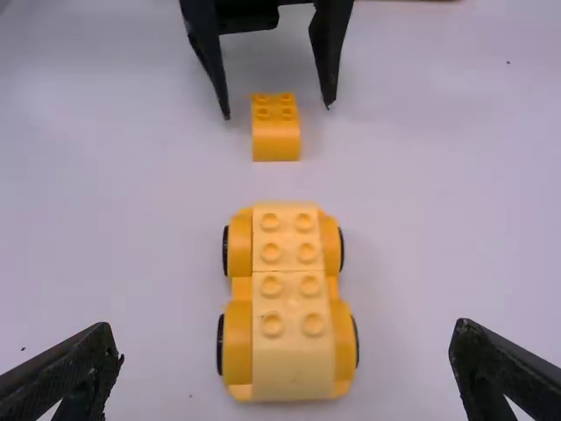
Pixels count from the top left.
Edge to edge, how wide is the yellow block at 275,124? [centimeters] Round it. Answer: 3 centimeters
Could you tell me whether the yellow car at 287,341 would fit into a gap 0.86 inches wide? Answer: no
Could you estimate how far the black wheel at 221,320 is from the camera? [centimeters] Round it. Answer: 15 centimeters
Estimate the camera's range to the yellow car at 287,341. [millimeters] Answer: 133 millimeters
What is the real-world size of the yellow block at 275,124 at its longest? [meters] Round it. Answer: 0.05 meters
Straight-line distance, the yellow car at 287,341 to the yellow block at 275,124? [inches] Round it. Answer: 6 inches
